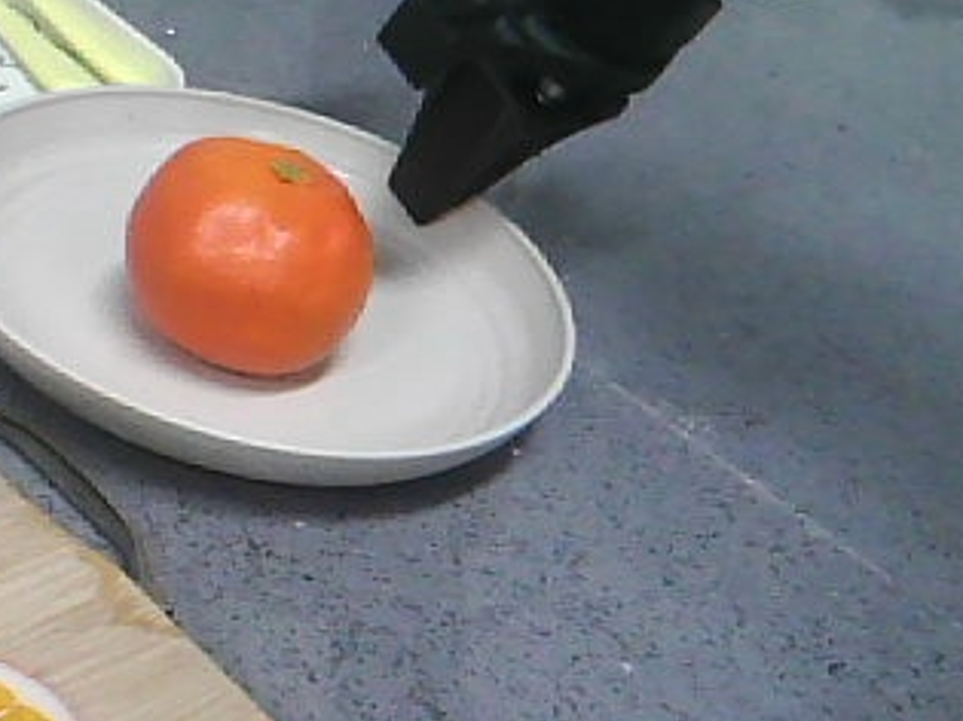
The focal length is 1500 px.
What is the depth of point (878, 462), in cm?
49.4
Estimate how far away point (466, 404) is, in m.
0.451
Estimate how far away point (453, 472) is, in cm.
43.6
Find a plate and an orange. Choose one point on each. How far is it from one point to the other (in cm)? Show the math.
Plate: pixel (453, 365), depth ~ 46.9 cm
Orange: pixel (249, 245), depth ~ 40.3 cm
Difference across the image ~ 6.6 cm
Depth difference = 46.9 - 40.3 = 6.6 cm
Straight-line distance = sqrt(difference across the image**2 + depth difference**2) = sqrt(6.6**2 + 6.6**2) = 9.3 cm
